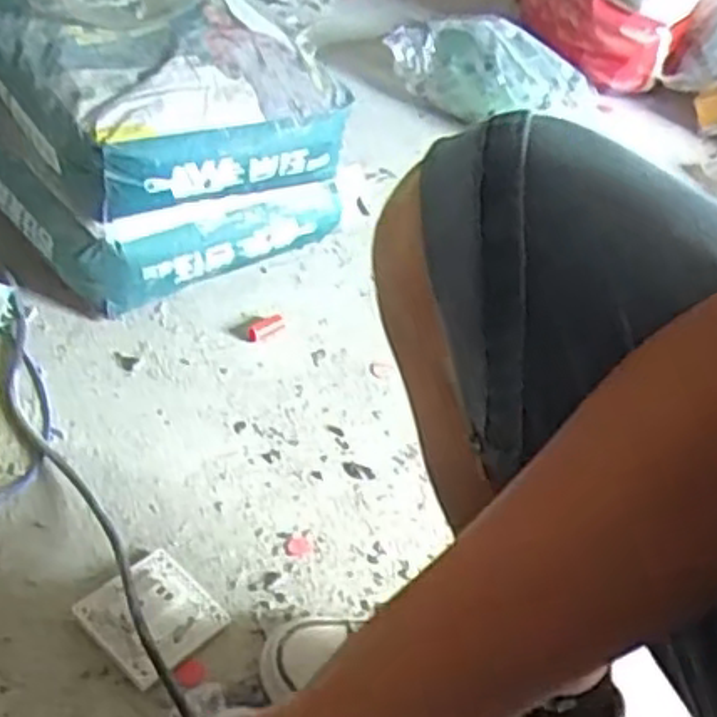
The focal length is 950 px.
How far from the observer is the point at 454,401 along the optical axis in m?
0.411

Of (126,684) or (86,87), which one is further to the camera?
(86,87)

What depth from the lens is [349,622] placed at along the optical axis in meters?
0.718

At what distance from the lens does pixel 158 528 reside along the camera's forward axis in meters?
0.789

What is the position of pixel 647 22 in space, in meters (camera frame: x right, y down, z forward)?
(0.387, -0.449, 1.275)

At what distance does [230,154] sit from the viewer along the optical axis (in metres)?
0.875

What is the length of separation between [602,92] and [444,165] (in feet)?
3.423

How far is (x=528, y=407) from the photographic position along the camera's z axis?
0.381 m

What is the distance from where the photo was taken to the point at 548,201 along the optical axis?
0.370 metres

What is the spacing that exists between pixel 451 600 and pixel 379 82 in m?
1.074

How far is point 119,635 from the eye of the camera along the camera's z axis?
697 millimetres

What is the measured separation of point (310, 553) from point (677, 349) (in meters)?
0.514

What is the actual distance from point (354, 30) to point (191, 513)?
0.852m

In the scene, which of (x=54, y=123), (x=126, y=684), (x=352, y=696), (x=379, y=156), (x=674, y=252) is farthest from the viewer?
(x=379, y=156)

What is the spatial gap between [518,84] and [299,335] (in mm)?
519

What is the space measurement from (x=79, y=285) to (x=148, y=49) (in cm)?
24.1

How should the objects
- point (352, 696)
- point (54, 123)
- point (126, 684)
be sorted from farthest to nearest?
point (54, 123)
point (126, 684)
point (352, 696)

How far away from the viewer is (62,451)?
81.9 cm

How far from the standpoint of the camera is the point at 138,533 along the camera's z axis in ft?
2.558

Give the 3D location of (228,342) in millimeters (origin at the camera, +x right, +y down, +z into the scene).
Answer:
(-128, -15, 937)

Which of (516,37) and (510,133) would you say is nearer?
(510,133)

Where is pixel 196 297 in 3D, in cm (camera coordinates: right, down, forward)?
(-16.3, -6.1, 95.5)

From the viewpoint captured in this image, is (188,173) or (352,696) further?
(188,173)
